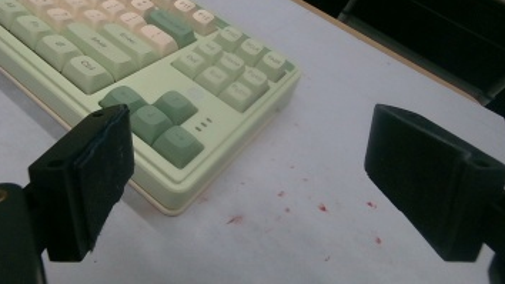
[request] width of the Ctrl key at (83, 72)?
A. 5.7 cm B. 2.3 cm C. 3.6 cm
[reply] B.
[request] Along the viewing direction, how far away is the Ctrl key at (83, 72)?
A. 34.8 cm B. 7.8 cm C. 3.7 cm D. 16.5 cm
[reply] D.
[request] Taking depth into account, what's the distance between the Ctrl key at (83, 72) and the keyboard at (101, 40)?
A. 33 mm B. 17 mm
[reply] A.
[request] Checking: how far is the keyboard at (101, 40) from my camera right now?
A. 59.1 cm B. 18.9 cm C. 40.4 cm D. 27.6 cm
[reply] B.
